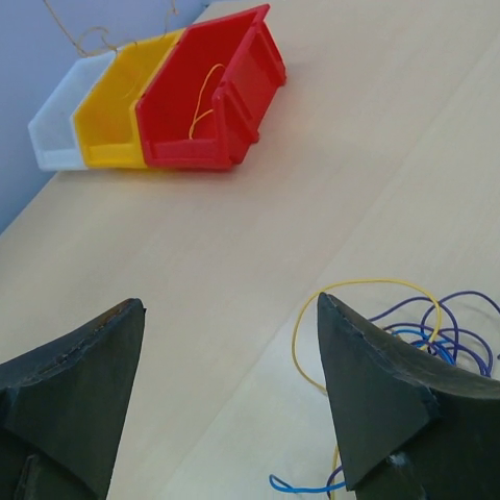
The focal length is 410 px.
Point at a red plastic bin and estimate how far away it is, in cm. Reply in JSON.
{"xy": [247, 36], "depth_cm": 41.8}
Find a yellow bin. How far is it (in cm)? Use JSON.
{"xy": [103, 120], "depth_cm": 54.9}
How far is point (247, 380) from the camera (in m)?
0.303
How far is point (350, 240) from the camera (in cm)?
32.6
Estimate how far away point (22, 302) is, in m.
0.499
